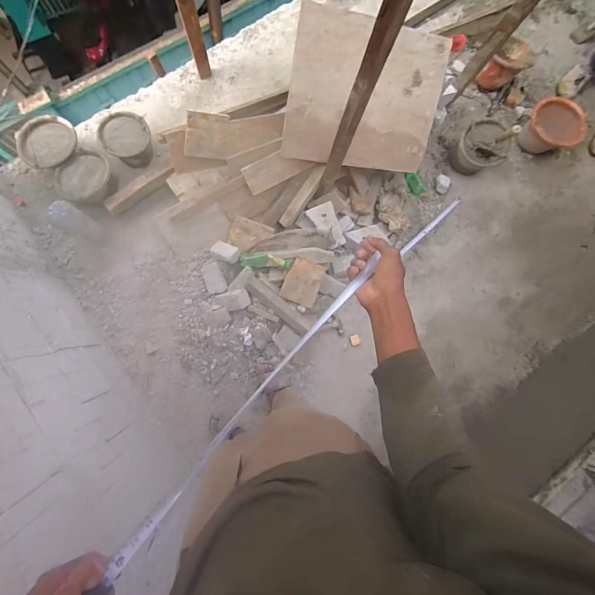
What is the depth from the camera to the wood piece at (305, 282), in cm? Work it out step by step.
Opposite edges: (311, 261), (294, 303)
True size across the view ≈ 19.1 cm
Apparent size = √((311 - 294)² + (303 - 261)²) = 45 px
Focal length ≈ 320 px
Distance from the camera = focal length × true size / apparent size = 320 × 19.1 / 45 = 135.8 cm
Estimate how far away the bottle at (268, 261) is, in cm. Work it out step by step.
Opposite edges: (239, 261), (291, 261)
True size across the view ≈ 22.4 cm
Apparent size = 291 - 239 = 52 px
Distance from the camera = focal length × true size / apparent size = 320 × 22.4 / 52 = 137.8 cm
